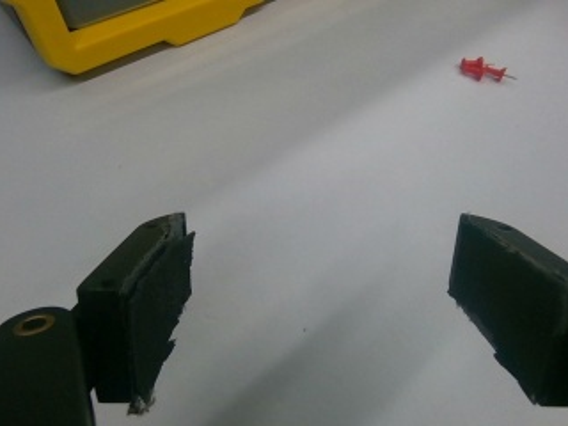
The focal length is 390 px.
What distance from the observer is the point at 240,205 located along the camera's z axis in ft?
0.653

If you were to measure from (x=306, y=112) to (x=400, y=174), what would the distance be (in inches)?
2.71

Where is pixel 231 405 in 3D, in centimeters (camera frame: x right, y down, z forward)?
(-2.0, 7.5, 14.9)

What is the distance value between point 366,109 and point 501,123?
0.286 ft

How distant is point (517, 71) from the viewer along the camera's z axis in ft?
0.893

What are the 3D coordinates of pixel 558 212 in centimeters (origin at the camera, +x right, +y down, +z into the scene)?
(15.0, 0.0, 20.8)

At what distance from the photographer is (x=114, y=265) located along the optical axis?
7.4cm

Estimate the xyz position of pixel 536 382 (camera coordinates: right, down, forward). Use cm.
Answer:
(4.7, 3.2, 7.1)

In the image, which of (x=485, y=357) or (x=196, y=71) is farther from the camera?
(x=196, y=71)

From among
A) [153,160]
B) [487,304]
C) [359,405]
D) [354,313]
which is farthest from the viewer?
[153,160]

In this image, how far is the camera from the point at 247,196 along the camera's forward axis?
0.662 ft

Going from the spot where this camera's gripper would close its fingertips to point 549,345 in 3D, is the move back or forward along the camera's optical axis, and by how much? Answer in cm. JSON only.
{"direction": "back", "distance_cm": 4.5}

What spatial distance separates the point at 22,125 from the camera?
218mm

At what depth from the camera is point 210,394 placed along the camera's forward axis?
15.0cm

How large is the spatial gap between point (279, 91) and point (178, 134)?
0.231ft

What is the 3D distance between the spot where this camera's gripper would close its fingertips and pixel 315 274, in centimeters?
7.1

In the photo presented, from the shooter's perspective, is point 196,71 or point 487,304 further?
point 196,71

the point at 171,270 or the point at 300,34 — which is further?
the point at 300,34

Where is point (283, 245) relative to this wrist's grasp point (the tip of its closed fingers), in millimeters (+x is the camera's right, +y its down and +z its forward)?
(-11, 8, 74)

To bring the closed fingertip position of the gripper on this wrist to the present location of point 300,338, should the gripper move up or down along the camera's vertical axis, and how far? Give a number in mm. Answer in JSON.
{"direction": "down", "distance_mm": 46}

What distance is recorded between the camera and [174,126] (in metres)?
0.225

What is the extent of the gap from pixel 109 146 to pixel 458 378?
0.208m

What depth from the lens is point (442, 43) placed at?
11.20 inches

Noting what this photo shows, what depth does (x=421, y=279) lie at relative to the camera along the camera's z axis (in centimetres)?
18.2

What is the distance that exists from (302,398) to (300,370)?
11mm

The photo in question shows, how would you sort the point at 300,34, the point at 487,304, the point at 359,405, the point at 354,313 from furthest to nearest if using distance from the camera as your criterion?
the point at 300,34, the point at 354,313, the point at 359,405, the point at 487,304

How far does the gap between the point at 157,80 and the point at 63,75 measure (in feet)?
0.192
